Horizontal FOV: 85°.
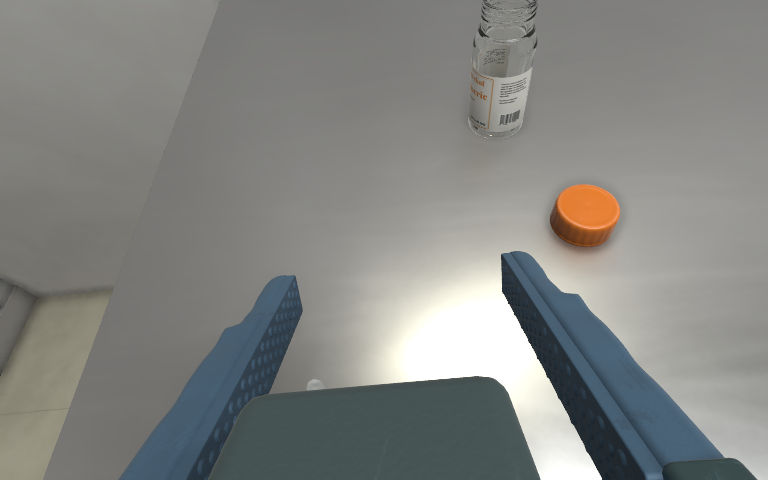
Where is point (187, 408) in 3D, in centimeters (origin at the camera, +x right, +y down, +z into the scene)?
(-4.6, 3.9, 9.8)

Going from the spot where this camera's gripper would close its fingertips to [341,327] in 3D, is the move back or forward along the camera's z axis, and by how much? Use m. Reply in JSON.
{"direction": "forward", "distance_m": 0.088}

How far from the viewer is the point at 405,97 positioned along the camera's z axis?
0.377 metres

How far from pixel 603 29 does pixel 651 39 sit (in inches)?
1.69

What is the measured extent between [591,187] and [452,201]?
9.1cm

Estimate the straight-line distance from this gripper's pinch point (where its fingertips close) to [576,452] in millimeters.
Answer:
128

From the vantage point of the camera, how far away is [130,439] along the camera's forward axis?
232mm

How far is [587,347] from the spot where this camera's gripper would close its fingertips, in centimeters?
8.1

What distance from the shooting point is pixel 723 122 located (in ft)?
1.032

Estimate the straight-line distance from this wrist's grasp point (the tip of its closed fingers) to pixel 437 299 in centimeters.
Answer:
9.7

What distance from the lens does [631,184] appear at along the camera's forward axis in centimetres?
29.1

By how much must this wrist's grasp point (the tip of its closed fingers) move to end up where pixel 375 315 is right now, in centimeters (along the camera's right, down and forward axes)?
(-1.1, 2.9, 9.0)

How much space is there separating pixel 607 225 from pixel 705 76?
204 mm

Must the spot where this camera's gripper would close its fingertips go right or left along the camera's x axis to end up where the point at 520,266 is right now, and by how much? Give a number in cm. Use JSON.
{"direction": "right", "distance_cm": 4.2}

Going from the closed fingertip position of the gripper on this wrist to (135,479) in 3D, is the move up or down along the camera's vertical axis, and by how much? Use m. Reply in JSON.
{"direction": "down", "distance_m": 0.029}

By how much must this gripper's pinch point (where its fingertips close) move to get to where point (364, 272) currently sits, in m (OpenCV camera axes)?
(-0.019, 0.004, 0.108)

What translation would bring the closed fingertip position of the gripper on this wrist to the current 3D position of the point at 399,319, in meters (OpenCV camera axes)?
(0.003, 0.031, 0.086)

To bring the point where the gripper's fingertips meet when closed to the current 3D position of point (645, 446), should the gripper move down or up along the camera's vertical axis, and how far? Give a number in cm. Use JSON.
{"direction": "down", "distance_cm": 1.9}

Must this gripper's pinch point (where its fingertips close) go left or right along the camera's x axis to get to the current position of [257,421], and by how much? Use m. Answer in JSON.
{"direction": "left", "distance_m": 0.020}

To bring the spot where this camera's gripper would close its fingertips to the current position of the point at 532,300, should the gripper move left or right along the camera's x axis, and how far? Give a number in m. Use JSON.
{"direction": "right", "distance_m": 0.039}
